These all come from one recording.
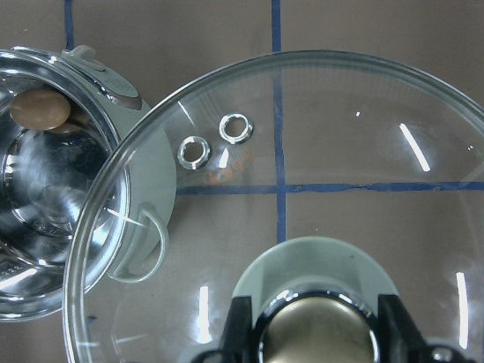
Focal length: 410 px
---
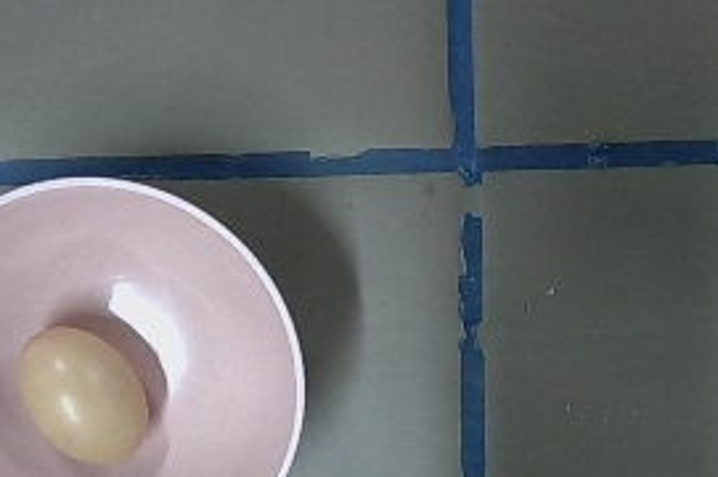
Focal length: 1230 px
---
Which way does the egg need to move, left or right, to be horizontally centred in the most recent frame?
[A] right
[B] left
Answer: A
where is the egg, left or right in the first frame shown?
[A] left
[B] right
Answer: A
